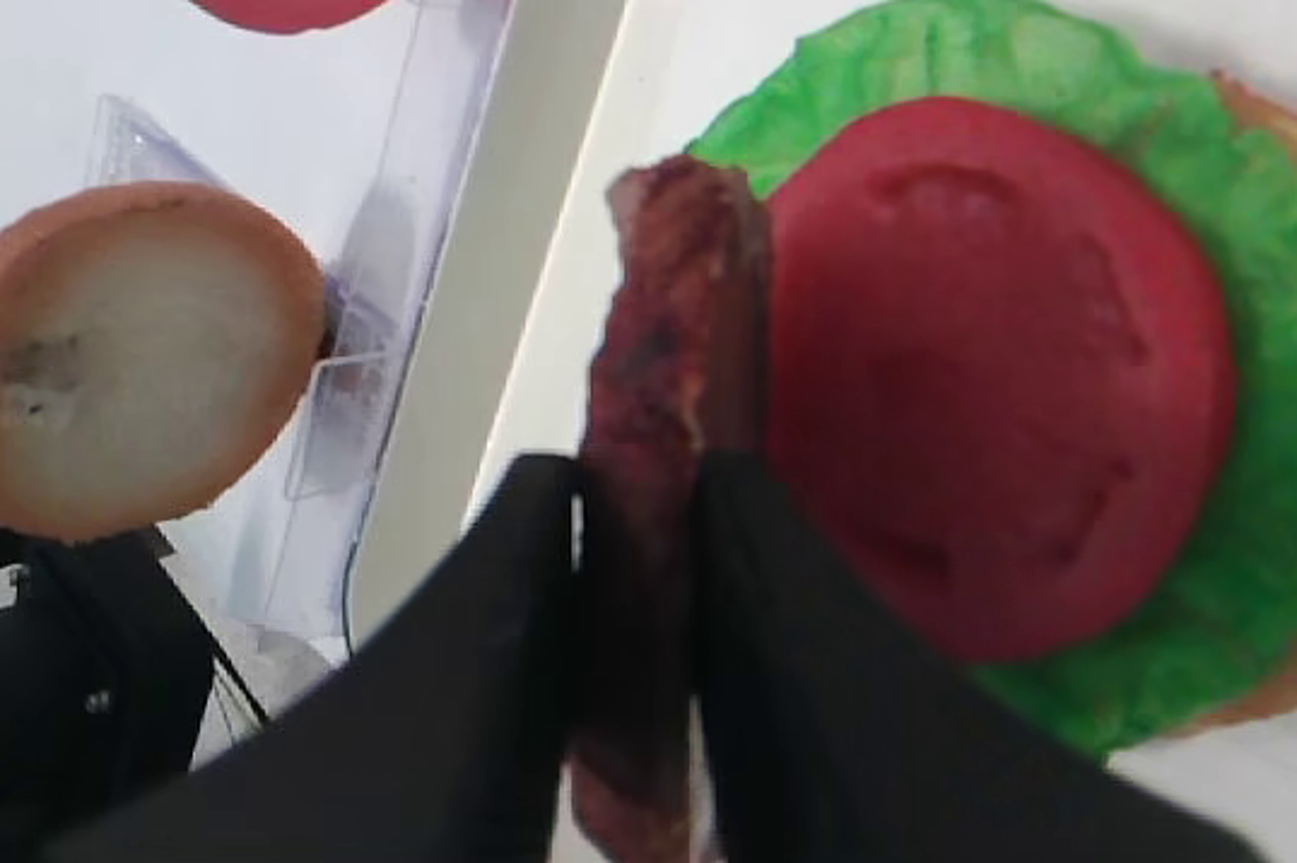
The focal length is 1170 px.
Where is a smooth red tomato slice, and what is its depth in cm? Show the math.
Location: (1004, 394)
Endpoints: (1001, 109), (1001, 659)
Span in pixels = 659 − 109 = 550 px
Actual span ≈ 7.6 cm
Depth = focal length × actual span / span in pixels = 1170 × 7.6 / 550 = 16.2 cm
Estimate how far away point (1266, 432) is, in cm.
14.9
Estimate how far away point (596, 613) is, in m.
0.11
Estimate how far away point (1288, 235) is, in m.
0.15
